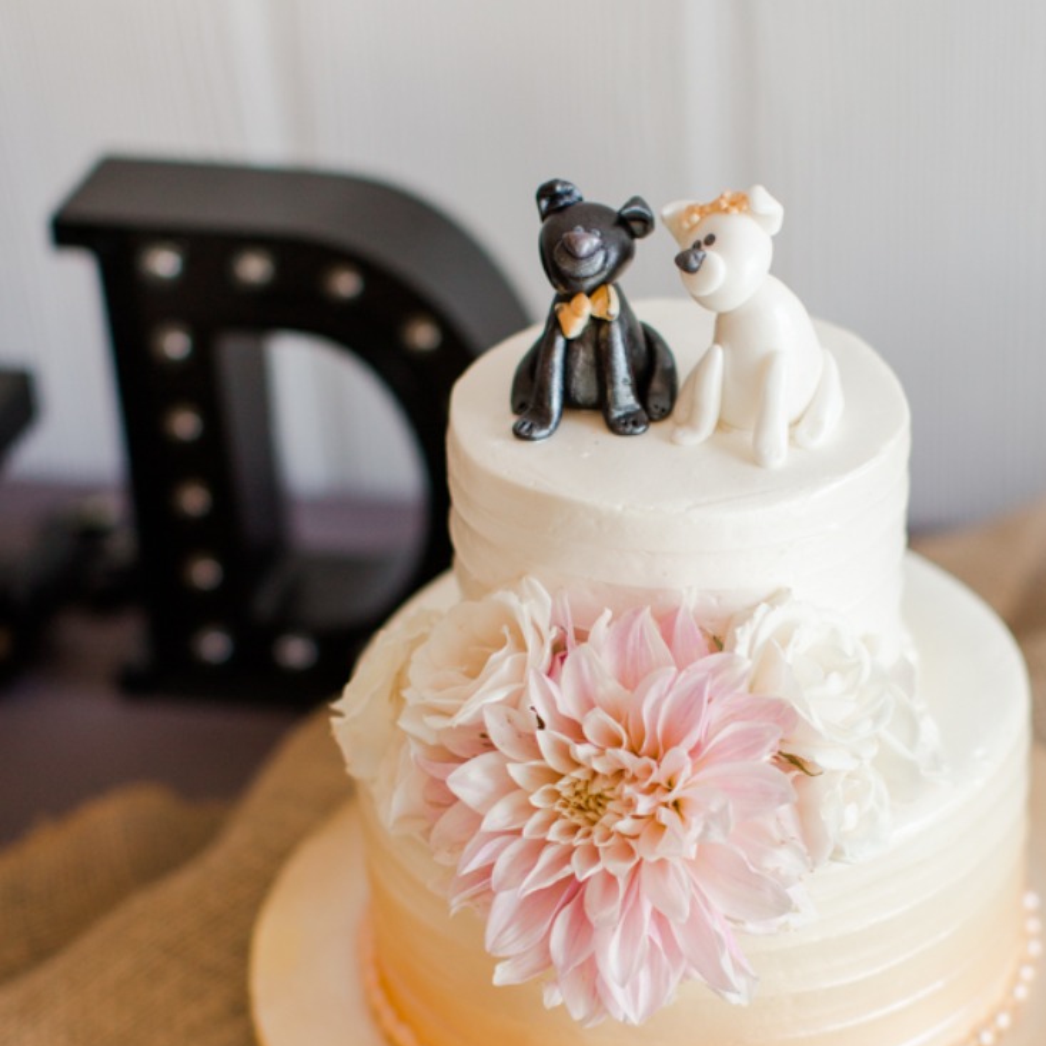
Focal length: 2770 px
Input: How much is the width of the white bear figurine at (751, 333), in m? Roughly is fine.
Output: 0.04
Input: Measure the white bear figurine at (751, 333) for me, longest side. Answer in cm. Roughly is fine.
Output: 8
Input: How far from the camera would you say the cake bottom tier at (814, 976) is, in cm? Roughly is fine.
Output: 83
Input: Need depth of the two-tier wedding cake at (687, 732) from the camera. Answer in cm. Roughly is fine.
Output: 76
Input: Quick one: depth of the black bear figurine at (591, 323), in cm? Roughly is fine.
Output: 82
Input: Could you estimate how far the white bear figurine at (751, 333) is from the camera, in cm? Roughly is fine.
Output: 81
